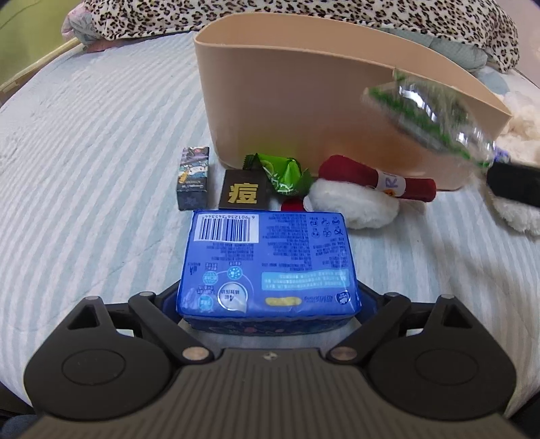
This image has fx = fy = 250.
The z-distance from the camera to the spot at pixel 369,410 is 4 centimeters.
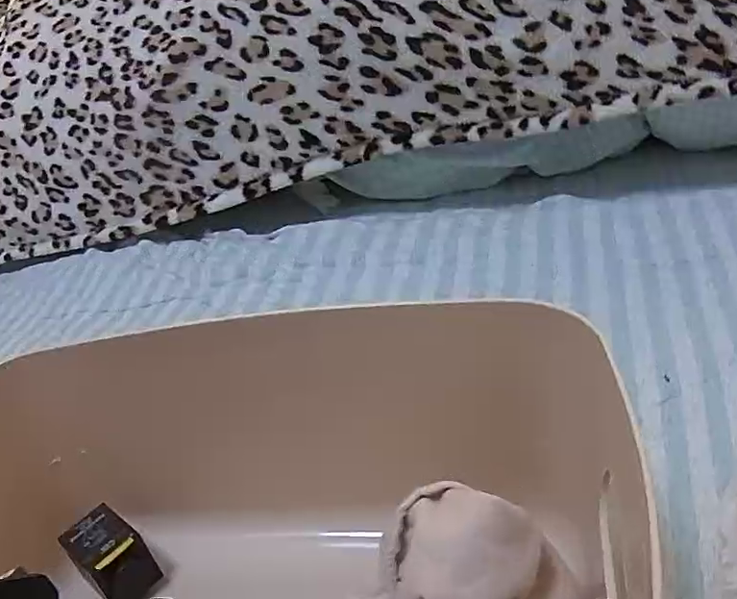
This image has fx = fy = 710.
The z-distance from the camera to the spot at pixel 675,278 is 46 centimeters.
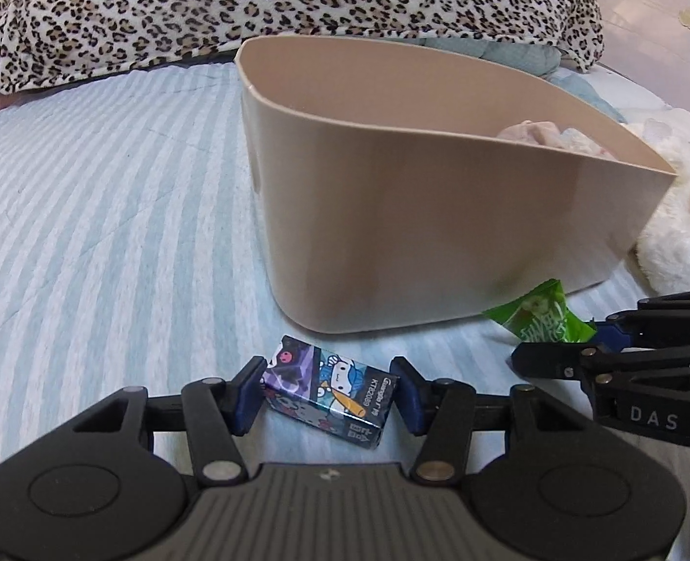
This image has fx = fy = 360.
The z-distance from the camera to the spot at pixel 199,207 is 24 centimeters.
